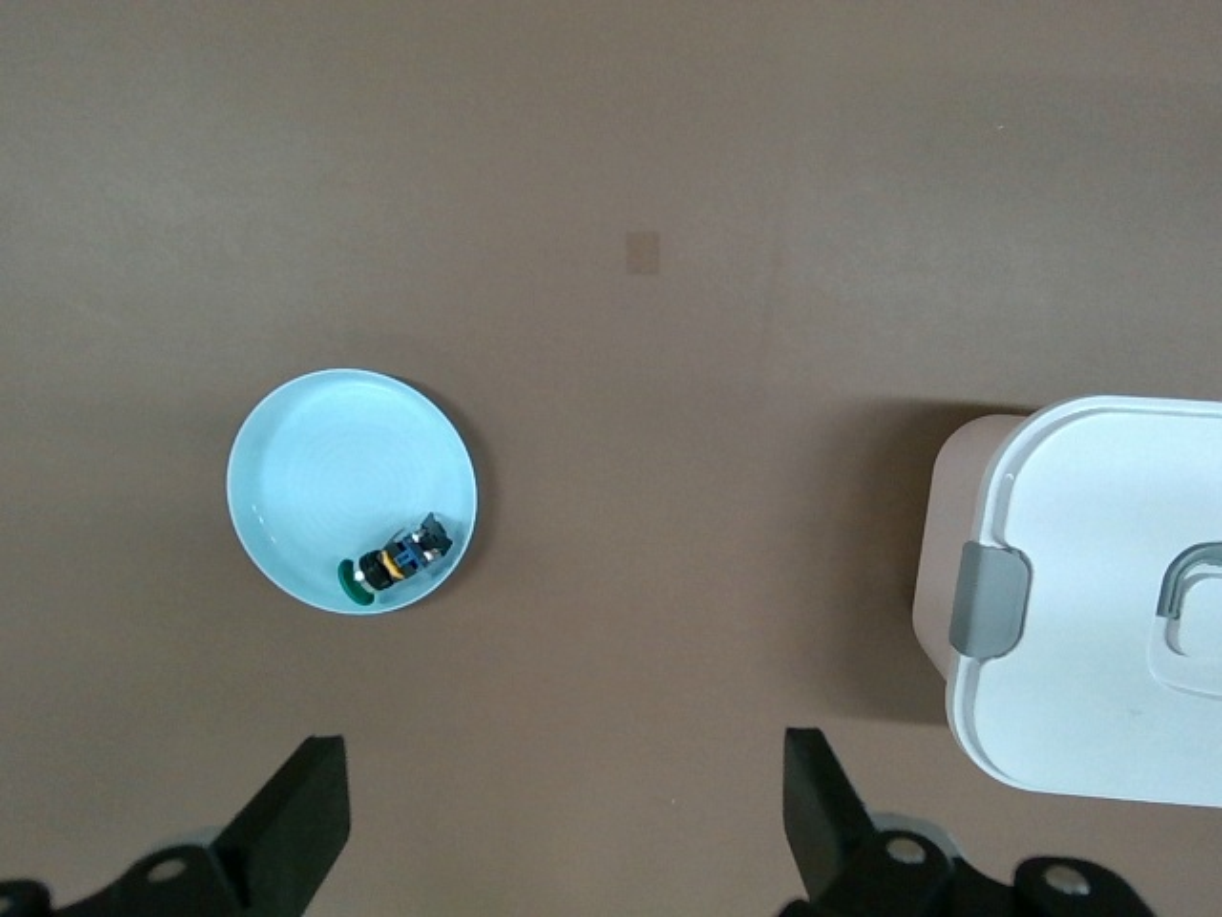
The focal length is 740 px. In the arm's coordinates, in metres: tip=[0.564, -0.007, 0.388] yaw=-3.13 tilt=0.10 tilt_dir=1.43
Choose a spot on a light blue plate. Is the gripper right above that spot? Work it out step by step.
Light blue plate: at (346, 457)
Going straight down, the gripper lands at: (610, 454)
Offset right in the image: about -0.197 m
Offset up in the image: about 0.001 m
Image right, in the arm's axes = (cos(yaw), sin(yaw)) = (cos(-3.13), sin(-3.13)) = (-1.000, -0.012)
Image up, in the arm's axes = (-sin(yaw), cos(yaw)) = (0.012, -1.000)
Move = offset right * image right + offset up * image up = -0.197 * (-1.000, -0.012) + 0.001 * (0.012, -1.000) = (0.197, 0.001) m
New position = tip + move = (0.564, -0.007) + (0.197, 0.001) = (0.761, -0.006) m
Distance to move = sqrt(0.197^2 + 0.001^2) = 0.197 m
Lined up (within 0.02 m)? 0.197 >= 0.02, so no
